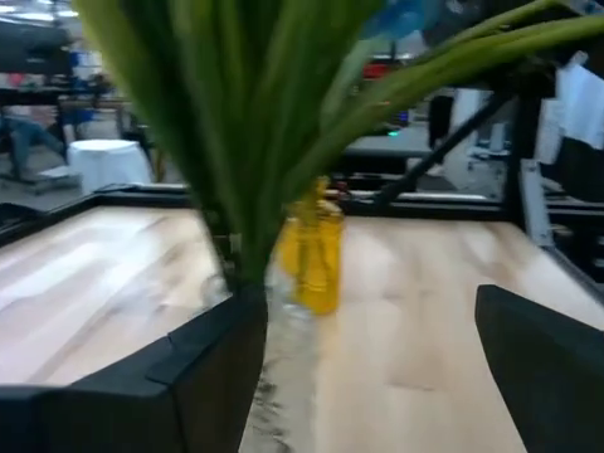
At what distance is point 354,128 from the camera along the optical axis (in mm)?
115

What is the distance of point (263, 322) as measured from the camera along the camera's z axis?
10.0 centimetres

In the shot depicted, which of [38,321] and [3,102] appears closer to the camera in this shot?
[38,321]

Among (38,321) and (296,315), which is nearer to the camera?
(296,315)

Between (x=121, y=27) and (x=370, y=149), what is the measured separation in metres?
0.92

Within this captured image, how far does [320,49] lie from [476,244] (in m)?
0.53

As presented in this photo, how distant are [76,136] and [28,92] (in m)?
0.55

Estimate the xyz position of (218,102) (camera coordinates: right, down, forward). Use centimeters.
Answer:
(-2.3, -3.5, 11.7)

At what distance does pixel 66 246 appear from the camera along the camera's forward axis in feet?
1.89

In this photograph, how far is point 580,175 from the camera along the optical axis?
330.7 cm

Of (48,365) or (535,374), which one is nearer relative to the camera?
(535,374)

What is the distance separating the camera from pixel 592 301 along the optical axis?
410mm

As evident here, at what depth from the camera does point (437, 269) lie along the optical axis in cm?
49.0

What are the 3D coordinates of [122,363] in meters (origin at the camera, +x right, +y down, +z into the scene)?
(-0.028, 0.022, 0.067)

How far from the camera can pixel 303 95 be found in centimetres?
11.4

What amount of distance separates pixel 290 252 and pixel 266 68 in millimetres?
287

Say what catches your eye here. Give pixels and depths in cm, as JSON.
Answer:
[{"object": "green stems", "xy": [233, 113], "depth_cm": 11.9}]

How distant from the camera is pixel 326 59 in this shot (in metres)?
0.11
